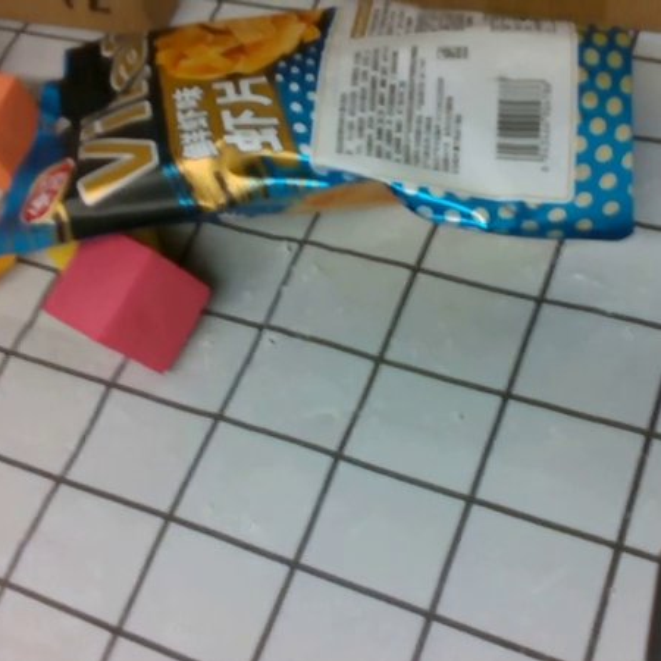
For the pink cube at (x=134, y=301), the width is 4.7 centimeters.
